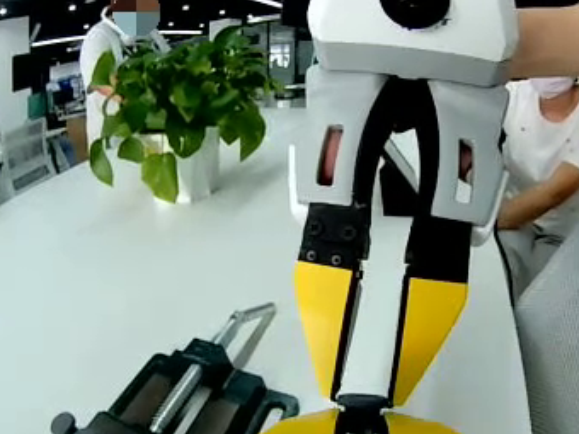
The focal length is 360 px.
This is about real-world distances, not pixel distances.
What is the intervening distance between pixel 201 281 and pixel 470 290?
0.309 m

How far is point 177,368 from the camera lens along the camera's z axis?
0.252 meters

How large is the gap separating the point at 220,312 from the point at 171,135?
33.9cm

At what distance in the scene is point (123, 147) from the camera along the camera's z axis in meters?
0.582

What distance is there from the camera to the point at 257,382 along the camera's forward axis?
0.242 m

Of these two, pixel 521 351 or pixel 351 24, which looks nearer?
pixel 351 24

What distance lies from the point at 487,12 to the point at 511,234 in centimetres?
87.3

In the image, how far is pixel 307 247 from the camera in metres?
0.133

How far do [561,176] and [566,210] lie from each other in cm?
11.1

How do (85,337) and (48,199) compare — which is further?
(48,199)

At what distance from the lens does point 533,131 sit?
0.819 metres

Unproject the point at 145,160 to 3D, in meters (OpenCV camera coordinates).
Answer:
(-0.245, -0.098, 0.573)

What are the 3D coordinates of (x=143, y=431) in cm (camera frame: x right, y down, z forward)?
(-9.7, 12.7, 18.2)

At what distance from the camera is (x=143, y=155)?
1.904 ft

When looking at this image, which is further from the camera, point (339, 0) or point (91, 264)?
point (91, 264)

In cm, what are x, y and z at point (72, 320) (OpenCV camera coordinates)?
(-25.8, 10.9, 35.2)

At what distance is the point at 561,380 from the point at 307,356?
218 millimetres

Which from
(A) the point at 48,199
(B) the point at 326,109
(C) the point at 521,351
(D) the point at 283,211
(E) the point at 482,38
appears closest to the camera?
(E) the point at 482,38

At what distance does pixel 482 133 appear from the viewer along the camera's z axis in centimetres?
12.2

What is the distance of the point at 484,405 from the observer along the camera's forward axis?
0.218m

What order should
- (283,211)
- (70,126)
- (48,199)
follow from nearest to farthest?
1. (283,211)
2. (48,199)
3. (70,126)

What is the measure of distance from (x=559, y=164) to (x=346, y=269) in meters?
0.939

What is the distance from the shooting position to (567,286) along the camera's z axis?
0.247 metres
